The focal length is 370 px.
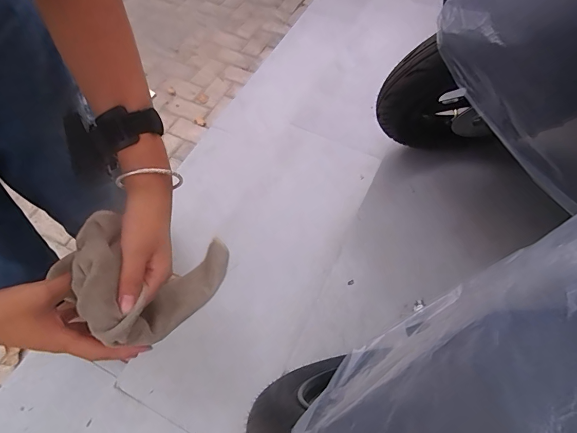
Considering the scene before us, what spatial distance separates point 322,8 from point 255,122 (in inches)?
33.37

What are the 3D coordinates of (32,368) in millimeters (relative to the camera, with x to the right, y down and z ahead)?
(-636, 377, 896)

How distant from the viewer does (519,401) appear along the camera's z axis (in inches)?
6.44

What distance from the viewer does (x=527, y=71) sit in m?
0.466

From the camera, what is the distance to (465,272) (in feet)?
2.370

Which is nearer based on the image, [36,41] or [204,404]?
[36,41]

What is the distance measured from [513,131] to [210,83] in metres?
1.471

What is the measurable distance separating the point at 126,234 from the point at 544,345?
0.315 m

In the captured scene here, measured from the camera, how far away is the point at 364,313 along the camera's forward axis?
67.6cm

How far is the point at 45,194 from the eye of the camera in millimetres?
598

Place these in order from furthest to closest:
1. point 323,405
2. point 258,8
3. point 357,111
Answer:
point 258,8, point 357,111, point 323,405

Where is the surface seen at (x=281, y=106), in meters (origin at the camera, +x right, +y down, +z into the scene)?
(-0.025, -0.386, 1.282)

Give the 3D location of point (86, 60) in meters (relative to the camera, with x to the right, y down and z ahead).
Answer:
(-0.177, -0.136, 0.317)

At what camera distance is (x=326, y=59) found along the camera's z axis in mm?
1323

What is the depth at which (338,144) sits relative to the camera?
3.534ft

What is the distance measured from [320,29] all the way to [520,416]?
65.90 inches

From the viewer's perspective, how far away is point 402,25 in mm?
1366

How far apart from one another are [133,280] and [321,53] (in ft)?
4.249

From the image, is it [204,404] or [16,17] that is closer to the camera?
[16,17]

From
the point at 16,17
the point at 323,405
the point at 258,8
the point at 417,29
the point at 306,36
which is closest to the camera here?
the point at 323,405

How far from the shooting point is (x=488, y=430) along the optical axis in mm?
163

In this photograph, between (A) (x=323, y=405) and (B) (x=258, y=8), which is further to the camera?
(B) (x=258, y=8)

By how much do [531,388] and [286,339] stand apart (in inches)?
25.16
